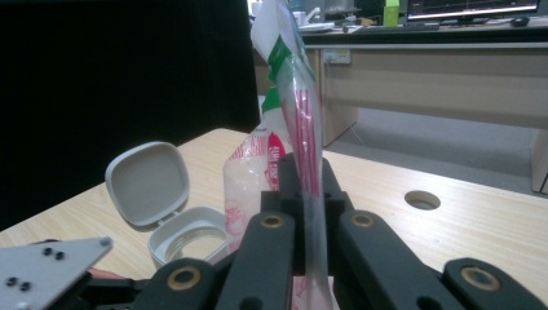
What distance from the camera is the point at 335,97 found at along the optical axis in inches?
75.29

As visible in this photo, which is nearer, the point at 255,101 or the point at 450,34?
the point at 450,34

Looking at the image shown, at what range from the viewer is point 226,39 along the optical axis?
4.499ft

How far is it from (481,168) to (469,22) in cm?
86.3

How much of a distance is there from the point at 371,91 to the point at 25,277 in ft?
6.00

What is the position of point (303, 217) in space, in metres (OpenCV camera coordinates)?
(0.009, 0.018, 0.081)

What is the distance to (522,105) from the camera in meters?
1.33

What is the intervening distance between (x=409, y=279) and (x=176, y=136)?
128.4 centimetres

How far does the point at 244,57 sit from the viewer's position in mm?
1487

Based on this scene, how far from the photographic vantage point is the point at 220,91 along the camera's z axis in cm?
141.5

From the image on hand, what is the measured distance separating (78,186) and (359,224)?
1.11 m

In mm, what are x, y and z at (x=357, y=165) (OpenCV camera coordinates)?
(164, 19, 545)

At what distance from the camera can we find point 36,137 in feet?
2.72

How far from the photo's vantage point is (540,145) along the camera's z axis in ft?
5.01

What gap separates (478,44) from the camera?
4.185ft

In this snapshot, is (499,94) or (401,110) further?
(401,110)

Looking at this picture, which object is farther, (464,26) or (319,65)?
(319,65)

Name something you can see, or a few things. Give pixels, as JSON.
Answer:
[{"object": "pouch", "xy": [297, 116]}]
